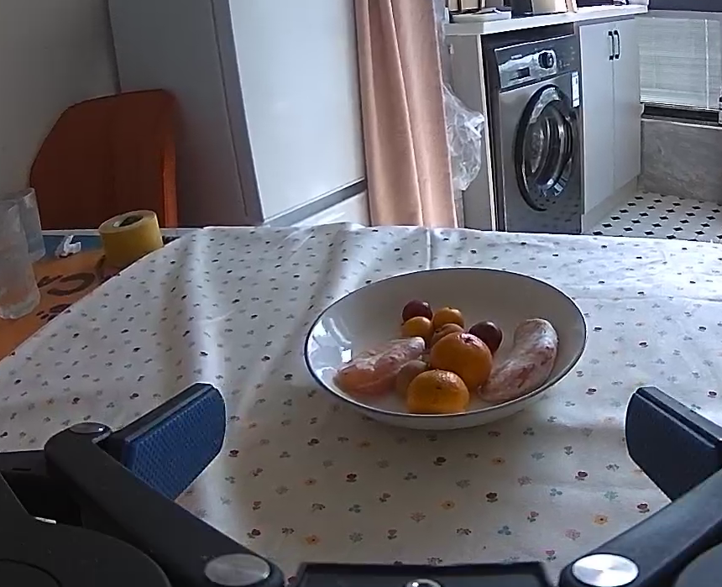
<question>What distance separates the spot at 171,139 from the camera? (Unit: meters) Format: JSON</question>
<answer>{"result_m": 1.298}</answer>
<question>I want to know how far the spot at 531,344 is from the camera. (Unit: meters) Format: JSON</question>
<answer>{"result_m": 0.439}</answer>
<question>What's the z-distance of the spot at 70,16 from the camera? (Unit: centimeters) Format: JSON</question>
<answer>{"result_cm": 138.2}</answer>
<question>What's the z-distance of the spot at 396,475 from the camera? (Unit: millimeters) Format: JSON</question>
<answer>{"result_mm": 385}</answer>
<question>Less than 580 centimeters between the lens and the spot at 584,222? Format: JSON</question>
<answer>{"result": true}</answer>
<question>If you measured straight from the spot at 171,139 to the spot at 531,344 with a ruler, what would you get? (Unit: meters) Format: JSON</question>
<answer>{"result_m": 1.078}</answer>
